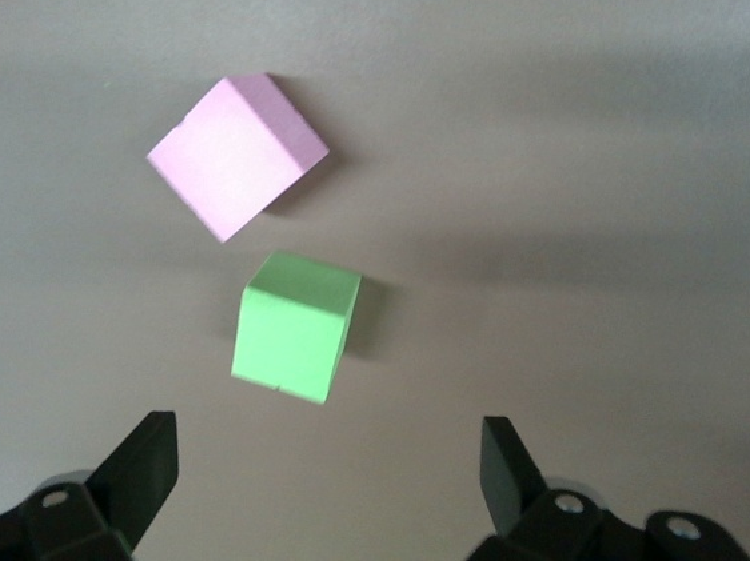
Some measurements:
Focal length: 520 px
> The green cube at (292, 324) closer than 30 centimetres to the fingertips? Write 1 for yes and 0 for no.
1
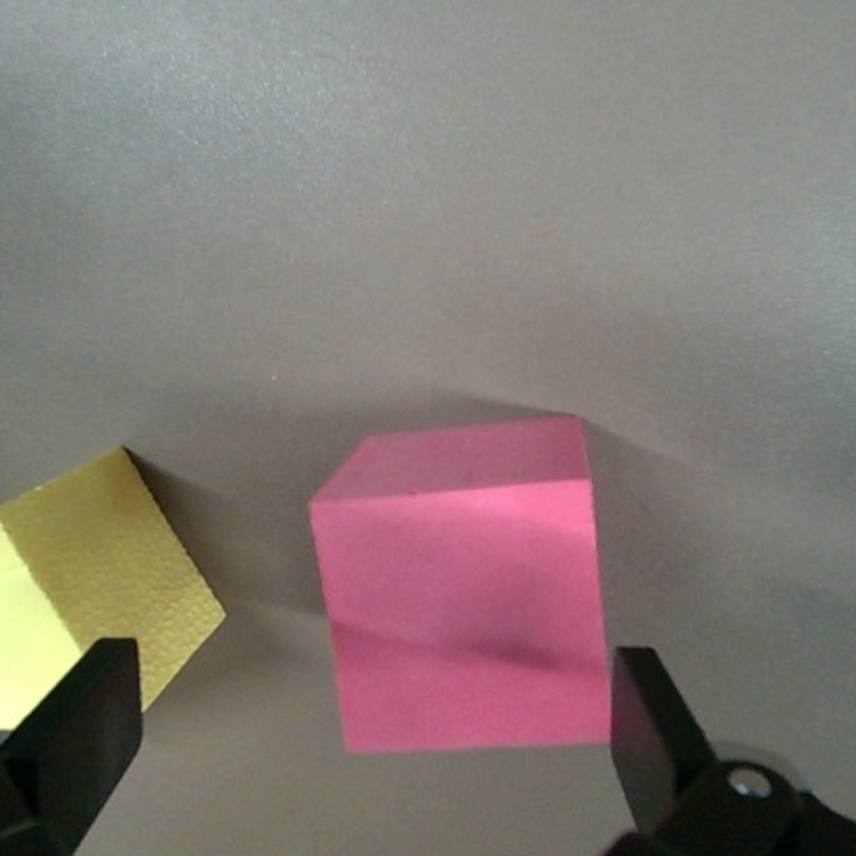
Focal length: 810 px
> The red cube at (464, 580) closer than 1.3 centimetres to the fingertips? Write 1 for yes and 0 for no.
0
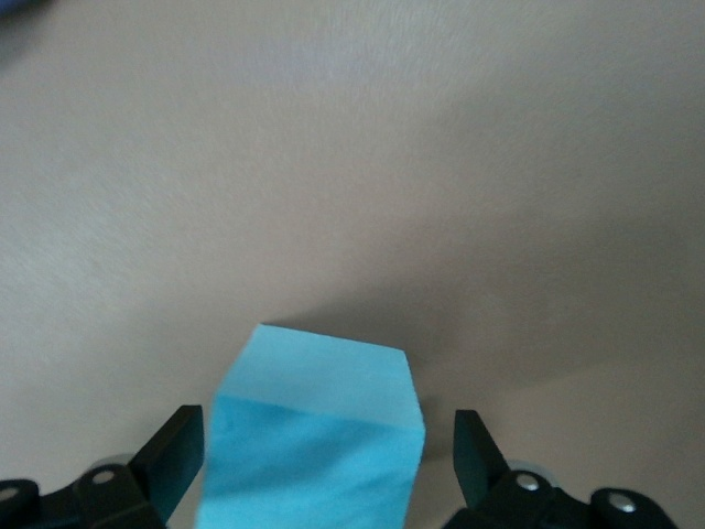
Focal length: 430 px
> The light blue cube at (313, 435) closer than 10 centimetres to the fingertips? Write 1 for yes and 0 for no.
1
